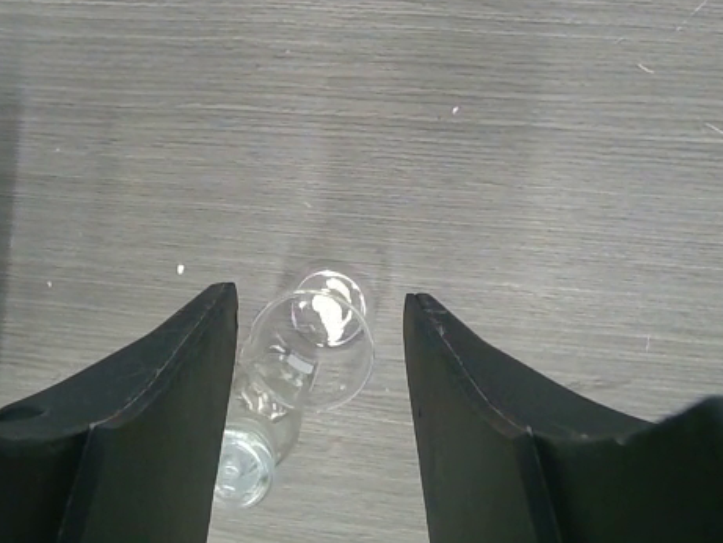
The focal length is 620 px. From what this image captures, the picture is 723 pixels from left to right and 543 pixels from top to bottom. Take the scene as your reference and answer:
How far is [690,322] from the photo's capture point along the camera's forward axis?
333mm

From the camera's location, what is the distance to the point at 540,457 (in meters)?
0.058

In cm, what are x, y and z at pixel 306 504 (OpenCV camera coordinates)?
(-3.3, 13.7, 36.9)

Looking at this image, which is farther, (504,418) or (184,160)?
(184,160)

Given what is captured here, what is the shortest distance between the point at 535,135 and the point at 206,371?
0.822 ft

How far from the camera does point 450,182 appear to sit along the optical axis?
1.064ft

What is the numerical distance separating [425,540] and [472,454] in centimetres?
31.6

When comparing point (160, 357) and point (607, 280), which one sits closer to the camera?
point (160, 357)

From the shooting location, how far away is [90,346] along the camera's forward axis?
35.5 cm

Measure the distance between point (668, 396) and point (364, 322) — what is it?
168 millimetres

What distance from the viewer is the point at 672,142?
31.4 cm

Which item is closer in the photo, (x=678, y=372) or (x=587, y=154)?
(x=587, y=154)

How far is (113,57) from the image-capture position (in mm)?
319

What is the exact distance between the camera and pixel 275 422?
0.971 feet

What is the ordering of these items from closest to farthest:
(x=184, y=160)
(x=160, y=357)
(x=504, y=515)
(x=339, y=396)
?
(x=504, y=515) → (x=160, y=357) → (x=184, y=160) → (x=339, y=396)

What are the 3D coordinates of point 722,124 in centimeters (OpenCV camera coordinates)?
(18.0, -7.4, 31.1)

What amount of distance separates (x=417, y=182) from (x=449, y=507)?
0.242m

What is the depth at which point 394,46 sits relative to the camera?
1.021 feet

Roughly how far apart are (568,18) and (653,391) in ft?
0.662

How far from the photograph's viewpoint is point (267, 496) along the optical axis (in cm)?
36.9

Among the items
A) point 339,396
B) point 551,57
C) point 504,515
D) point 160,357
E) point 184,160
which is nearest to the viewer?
point 504,515

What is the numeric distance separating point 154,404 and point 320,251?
256 mm

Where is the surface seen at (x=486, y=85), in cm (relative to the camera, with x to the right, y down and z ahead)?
(6.4, -9.5, 31.3)
